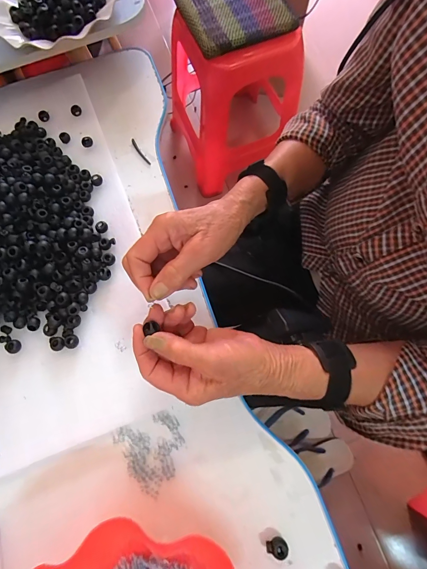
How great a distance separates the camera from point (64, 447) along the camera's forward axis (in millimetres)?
330

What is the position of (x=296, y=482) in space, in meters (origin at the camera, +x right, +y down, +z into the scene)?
(0.077, 0.190, 0.336)

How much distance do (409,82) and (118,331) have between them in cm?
34.7

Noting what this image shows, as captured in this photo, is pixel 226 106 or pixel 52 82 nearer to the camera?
pixel 52 82

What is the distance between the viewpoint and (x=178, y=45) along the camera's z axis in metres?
0.853

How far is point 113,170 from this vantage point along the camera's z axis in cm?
42.3

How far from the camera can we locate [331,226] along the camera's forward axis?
389 millimetres

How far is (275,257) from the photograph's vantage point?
48.9 centimetres

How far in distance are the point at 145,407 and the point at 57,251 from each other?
20.7 cm

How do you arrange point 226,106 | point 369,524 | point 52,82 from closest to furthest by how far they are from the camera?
1. point 52,82
2. point 226,106
3. point 369,524

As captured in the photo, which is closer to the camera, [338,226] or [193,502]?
[193,502]

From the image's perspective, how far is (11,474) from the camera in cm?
33.0

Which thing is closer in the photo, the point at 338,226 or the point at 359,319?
the point at 338,226

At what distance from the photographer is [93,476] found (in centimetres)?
33.4

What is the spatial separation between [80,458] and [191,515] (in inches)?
4.99

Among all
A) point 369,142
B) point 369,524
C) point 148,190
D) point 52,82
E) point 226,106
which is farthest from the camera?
point 369,524

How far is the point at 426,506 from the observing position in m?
0.880

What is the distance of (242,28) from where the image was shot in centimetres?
69.6

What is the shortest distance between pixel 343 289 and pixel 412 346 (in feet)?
0.359

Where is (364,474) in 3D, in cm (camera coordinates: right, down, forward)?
(38.8, 49.3, 93.0)

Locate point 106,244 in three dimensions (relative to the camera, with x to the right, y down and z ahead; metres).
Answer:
(-0.136, -0.052, 0.380)

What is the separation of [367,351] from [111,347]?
0.885 feet

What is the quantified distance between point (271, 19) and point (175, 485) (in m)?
0.923
